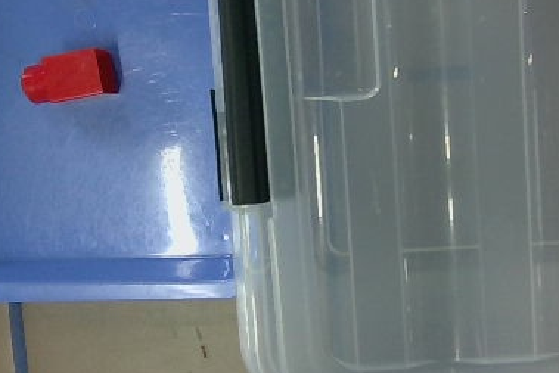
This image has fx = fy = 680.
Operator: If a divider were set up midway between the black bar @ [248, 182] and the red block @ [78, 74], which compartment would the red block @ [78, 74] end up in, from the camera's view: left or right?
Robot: Left
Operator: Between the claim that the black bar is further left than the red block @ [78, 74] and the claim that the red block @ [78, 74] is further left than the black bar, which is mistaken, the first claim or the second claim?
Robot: The first claim
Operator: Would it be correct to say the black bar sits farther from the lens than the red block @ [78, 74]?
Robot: No
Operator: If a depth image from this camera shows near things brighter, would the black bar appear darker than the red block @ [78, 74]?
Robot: No
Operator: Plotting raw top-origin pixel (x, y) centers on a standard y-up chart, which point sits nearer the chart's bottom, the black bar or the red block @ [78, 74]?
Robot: The red block
